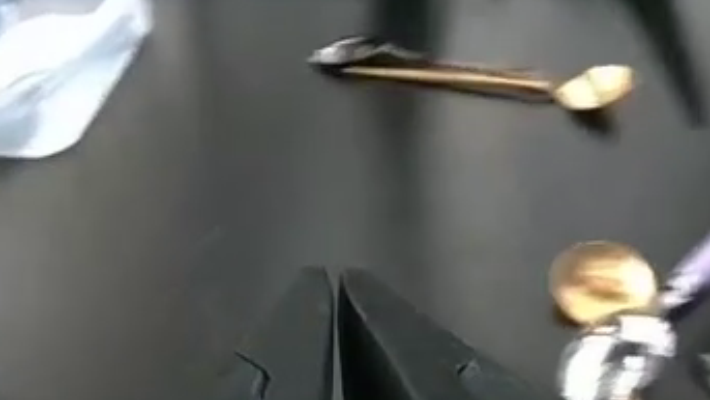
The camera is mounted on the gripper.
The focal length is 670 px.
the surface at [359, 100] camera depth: 433 mm.
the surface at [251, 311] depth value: 316 mm.
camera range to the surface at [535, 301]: 315 mm.
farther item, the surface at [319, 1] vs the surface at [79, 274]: The surface at [319, 1].
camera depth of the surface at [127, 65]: 475 mm.
